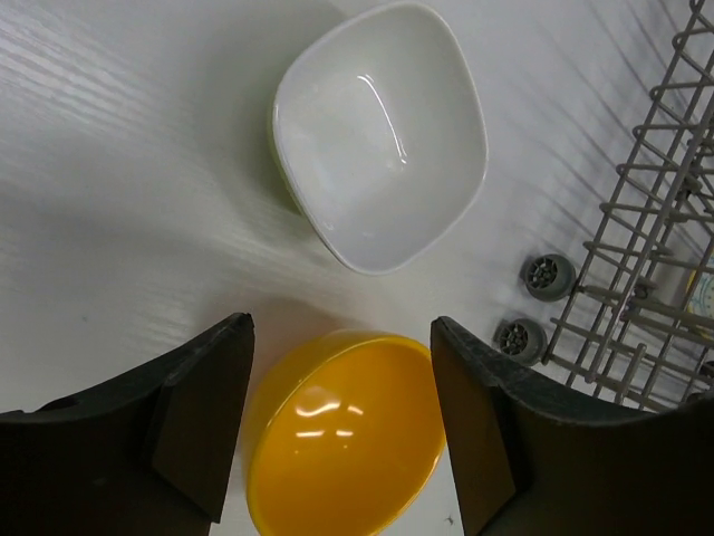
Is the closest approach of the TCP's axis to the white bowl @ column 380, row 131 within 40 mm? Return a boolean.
true

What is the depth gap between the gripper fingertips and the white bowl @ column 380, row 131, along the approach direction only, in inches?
4.6

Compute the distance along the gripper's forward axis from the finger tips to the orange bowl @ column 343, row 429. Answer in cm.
0.6

